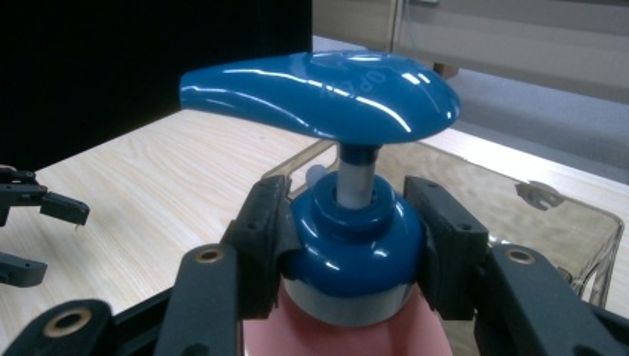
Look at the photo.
**Question:** What's the distance to the spot at pixel 162,104 from the camera position?
[1] 1.120 m
[2] 3.861 m
[3] 7.171 m
[4] 2.079 m
**Answer:** 1

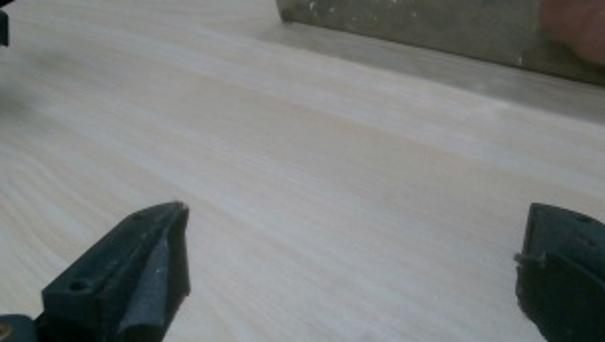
**Question:** What's the distance to the spot at pixel 265,295 from the camera position?
[1] 0.304 m
[2] 0.542 m
[3] 0.096 m
[4] 0.171 m
**Answer:** 4

